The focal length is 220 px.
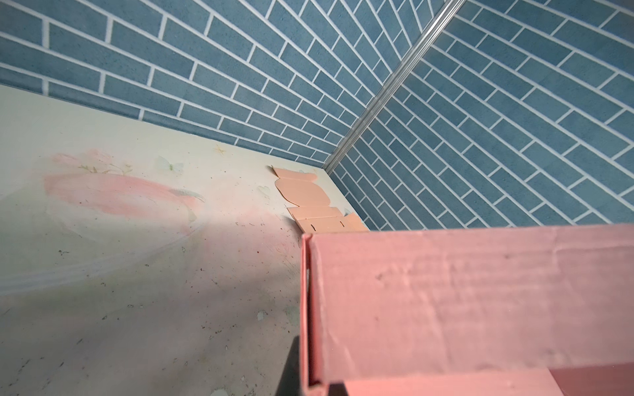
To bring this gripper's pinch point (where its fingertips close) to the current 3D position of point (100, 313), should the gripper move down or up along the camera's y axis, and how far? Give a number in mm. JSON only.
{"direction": "down", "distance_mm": 36}

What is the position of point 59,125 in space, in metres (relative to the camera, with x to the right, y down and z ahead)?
(-0.355, -0.124, 0.318)

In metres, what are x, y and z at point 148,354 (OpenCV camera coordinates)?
(-0.156, 0.125, 0.217)

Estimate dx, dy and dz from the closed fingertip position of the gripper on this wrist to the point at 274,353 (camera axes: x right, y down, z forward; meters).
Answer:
(-0.044, 0.117, 0.199)

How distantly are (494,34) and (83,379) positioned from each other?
39.68 inches

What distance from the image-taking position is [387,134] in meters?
0.81

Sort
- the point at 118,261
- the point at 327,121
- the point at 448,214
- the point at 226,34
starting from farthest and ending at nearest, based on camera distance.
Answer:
the point at 327,121 → the point at 448,214 → the point at 226,34 → the point at 118,261

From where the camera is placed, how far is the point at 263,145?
685 millimetres

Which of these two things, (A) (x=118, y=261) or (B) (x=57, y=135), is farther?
(B) (x=57, y=135)

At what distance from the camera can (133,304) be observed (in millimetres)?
236

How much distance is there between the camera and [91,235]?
25.3 centimetres

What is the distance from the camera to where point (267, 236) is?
43.2cm

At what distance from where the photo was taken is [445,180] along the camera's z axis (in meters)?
0.69

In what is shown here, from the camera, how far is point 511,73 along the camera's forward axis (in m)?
0.59

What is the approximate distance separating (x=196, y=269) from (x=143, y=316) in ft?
0.26

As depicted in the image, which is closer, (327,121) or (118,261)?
(118,261)

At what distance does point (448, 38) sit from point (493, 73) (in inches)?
6.84

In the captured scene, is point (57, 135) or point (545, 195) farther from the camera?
point (545, 195)

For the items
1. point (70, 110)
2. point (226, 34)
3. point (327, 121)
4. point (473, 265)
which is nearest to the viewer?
point (473, 265)

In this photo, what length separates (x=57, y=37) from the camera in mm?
324

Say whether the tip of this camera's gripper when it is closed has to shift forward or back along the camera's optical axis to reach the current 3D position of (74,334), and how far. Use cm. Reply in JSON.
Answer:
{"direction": "forward", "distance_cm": 10.2}

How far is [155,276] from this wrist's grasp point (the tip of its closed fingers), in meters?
0.25

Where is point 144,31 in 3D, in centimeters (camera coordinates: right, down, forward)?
(-26.9, -28.5, 36.6)

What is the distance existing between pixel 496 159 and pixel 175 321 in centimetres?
80.2

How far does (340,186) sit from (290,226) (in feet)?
1.60

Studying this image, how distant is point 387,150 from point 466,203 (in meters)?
0.30

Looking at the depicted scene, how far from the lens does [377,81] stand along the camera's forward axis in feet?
2.48
